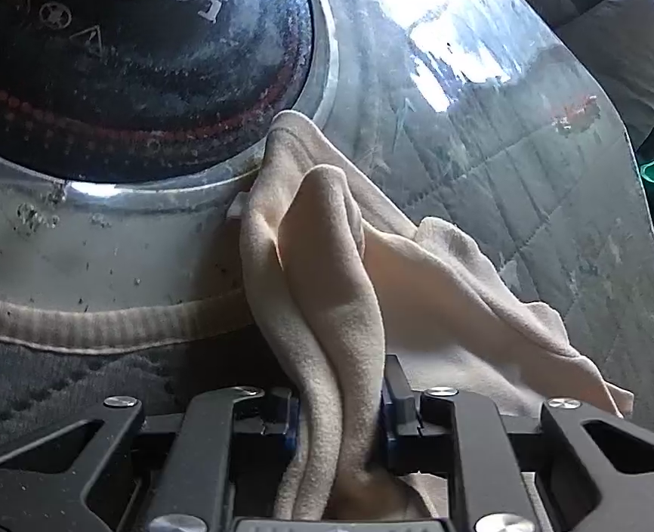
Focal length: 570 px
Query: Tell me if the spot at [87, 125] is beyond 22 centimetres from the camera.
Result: No.
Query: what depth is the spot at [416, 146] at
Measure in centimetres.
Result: 27.5 centimetres.
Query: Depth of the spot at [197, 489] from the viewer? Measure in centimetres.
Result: 7.1 centimetres.
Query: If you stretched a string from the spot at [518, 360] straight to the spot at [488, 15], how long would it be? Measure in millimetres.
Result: 331 millimetres.
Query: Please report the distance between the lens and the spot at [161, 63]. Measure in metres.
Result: 0.187 metres.
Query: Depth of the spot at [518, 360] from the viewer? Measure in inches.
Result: 9.0 inches.
